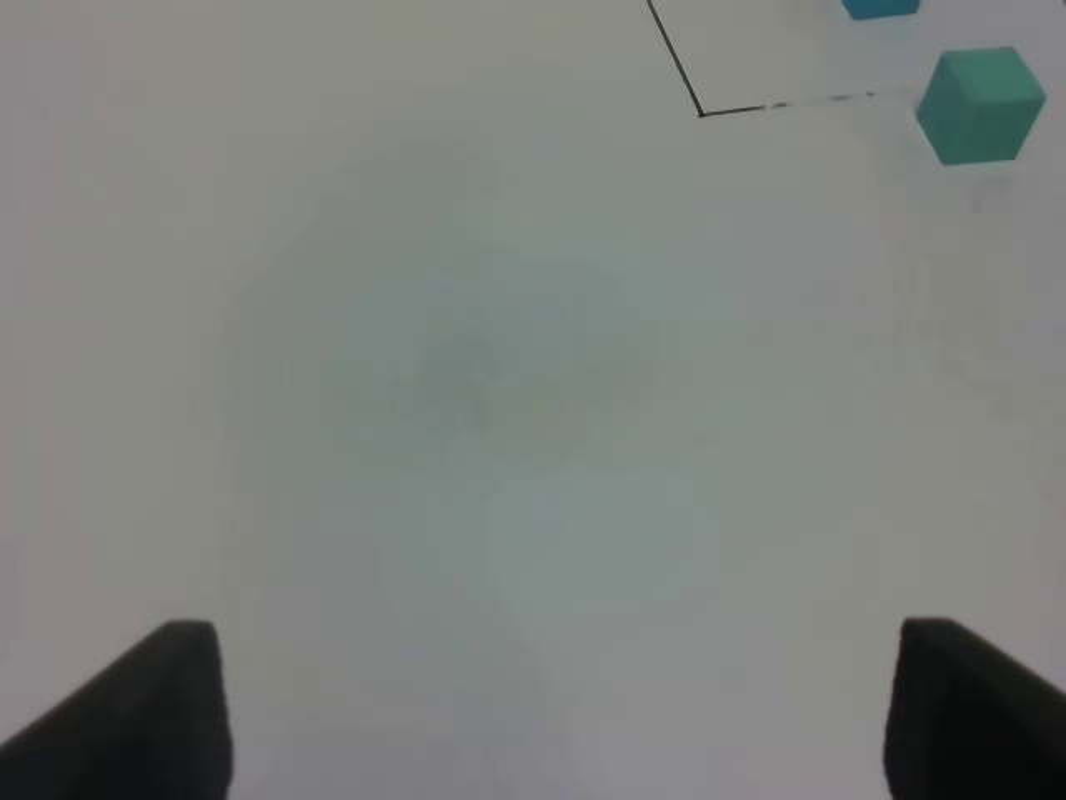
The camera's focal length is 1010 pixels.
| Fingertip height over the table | 22.7 cm |
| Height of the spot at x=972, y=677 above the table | 25.2 cm |
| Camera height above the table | 34.4 cm |
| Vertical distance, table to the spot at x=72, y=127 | 0.0 cm |
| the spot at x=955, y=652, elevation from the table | 25.0 cm |
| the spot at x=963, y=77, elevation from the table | 4.0 cm |
